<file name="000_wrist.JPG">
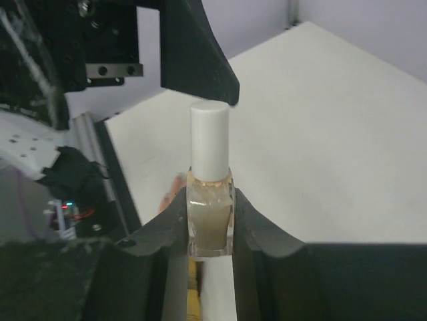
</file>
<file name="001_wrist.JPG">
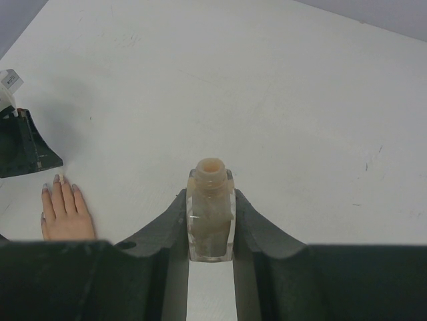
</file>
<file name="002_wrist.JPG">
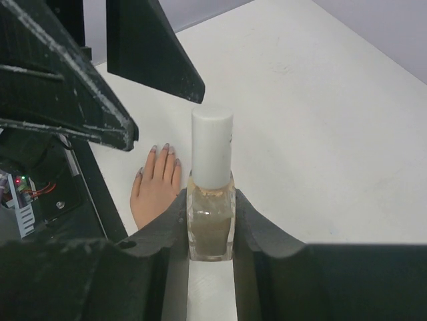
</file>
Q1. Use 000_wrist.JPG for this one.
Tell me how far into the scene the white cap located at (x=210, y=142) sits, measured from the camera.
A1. 102 mm

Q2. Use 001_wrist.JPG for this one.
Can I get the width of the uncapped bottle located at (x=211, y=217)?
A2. 21 mm

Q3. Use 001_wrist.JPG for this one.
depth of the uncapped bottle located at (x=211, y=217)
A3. 108 mm

